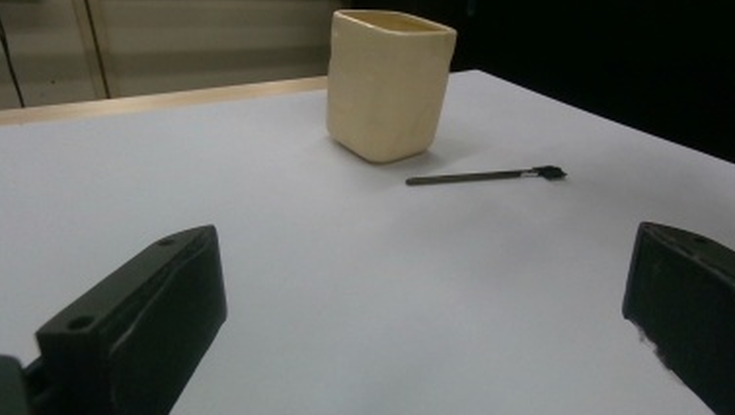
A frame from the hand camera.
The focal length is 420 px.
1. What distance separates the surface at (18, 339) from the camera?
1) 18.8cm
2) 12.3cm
1
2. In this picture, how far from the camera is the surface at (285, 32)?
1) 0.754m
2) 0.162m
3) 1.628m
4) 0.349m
3
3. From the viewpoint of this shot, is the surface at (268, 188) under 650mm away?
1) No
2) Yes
2
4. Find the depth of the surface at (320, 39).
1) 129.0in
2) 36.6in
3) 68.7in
3
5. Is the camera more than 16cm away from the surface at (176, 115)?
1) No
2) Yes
2
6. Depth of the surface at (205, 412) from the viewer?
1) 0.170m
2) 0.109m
1
